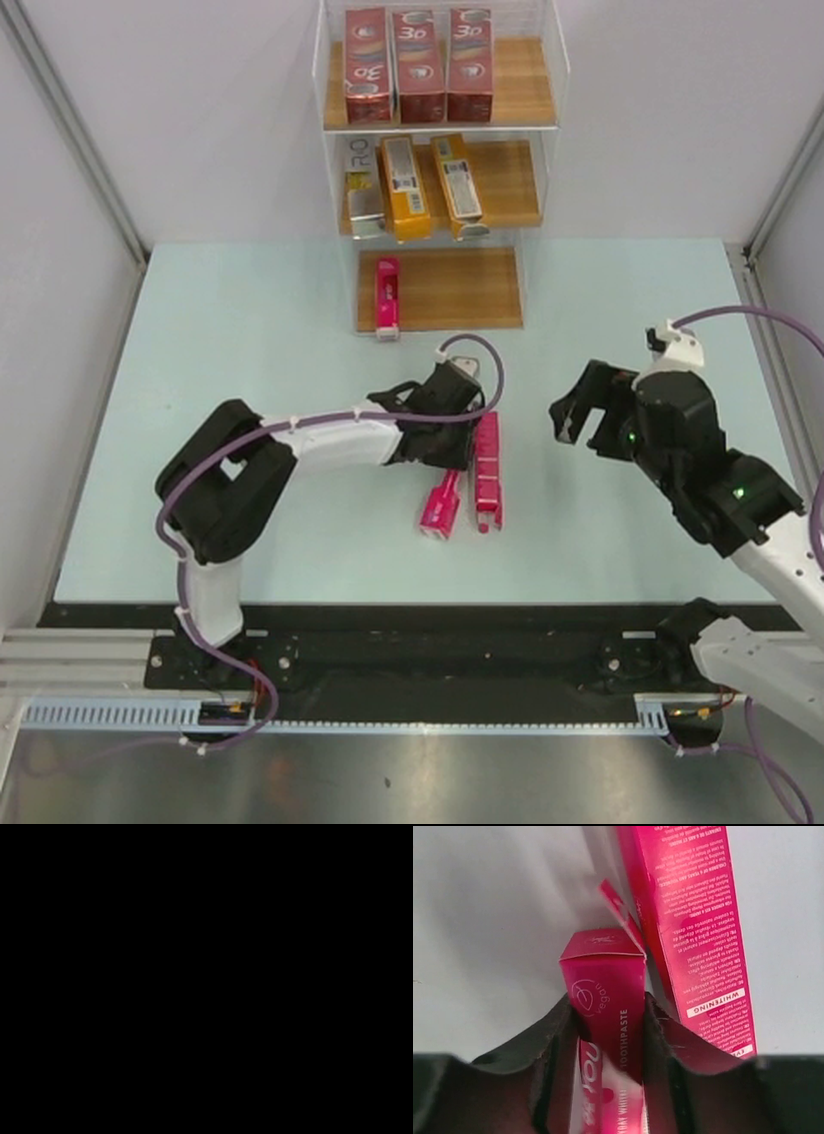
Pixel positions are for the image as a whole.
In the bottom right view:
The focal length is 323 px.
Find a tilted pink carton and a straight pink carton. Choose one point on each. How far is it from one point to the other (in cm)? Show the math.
Tilted pink carton: pixel (602, 975), depth: about 11.5 cm
Straight pink carton: pixel (692, 909), depth: about 11.8 cm
Gap across the image: about 4.1 cm
Depth gap = 11.8 - 11.5 = 0.3 cm
Straight-line distance = sqrt(gap across the image^2 + depth gap^2) = sqrt(4.1^2 + 0.3^2) = 4.1 cm
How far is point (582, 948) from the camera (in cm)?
12.2
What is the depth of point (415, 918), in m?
0.133
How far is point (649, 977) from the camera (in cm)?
15.1
